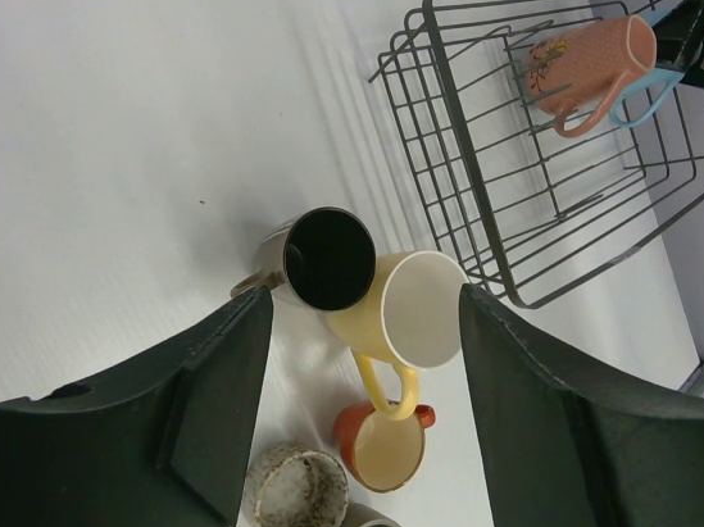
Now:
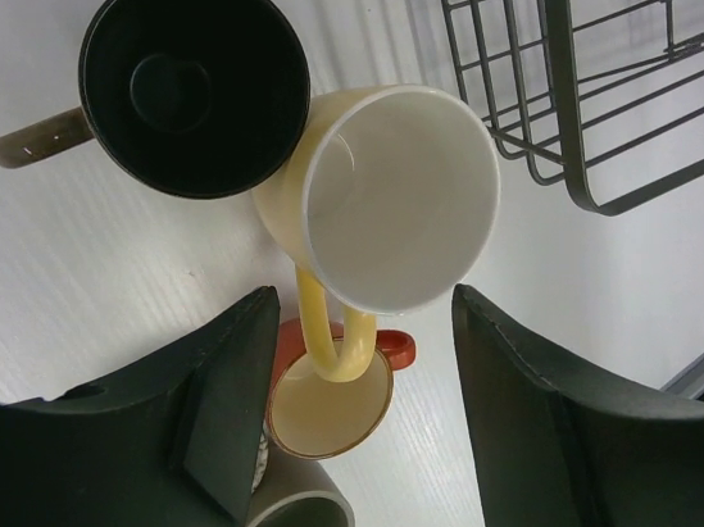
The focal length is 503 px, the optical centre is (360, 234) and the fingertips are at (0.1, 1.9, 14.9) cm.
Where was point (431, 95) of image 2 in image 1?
[434, 254]
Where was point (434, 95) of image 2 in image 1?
[435, 254]
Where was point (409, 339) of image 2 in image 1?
[429, 408]
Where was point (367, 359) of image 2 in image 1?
[413, 405]
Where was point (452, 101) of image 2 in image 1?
[444, 257]
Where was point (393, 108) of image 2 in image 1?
[412, 262]
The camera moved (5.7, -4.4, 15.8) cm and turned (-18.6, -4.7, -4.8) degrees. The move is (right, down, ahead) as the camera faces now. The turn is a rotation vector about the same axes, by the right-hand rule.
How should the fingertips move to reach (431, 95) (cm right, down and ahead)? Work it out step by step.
In image 1: (434, 254)
Lens distortion: small
With the camera's turn undone = (434, 254) rotated by (18.6, 4.7, 4.8) degrees = (486, 94)
Parallax in x = 486 − 431 = 55 px
Pixels from centre = 486 − 360 = 126 px
Depth = (focal length × move right − pixels from centre × move ahead) / parallax = (503 × 5.7 − 126 × 15.8) / 55 = (2867.1 − 1990.8) / 55 = 876.3 / 55 = 15.9 cm
Right of the camera = (x − centre x) × depth / focal length = (431 − 360) × 15.9 / 503 = 2.2 cm
Down from the camera = (y − centre y) × depth / focal length = (95 − 234) × 15.9 / 503 = -4.4 cm
From the fingertips = (right, down, depth) − fingertips = (2.2, -4.4, 15.9) − (0.1, 1.9, 14.9) = (2.1, -6.3, 1.0) cm
If I closed now, would that point be between the fingertips? no
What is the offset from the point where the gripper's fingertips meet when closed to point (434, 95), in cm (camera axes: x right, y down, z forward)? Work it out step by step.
In image 1: (435, 254)
Lens distortion: small
With the camera's turn undone = (435, 254) rotated by (18.6, 4.7, 4.8) degrees = (487, 94)
Parallax in x = 487 − 434 = 53 px
Pixels from centre = 487 − 360 = 127 px
Depth = (focal length × move right − pixels from centre × move ahead) / parallax = (503 × 5.7 − 127 × 15.8) / 53 = (2867.1 − 2006.6) / 53 = 860.5 / 53 = 16.2 cm
Right of the camera = (x − centre x) × depth / focal length = (434 − 360) × 16.2 / 503 = 2.4 cm
Down from the camera = (y − centre y) × depth / focal length = (95 − 234) × 16.2 / 503 = -4.5 cm
From the fingertips = (right, down, depth) − fingertips = (2.4, -4.5, 16.2) − (0.1, 1.9, 14.9) = (2.3, -6.4, 1.3) cm
If I closed now, would that point be between the fingertips? no
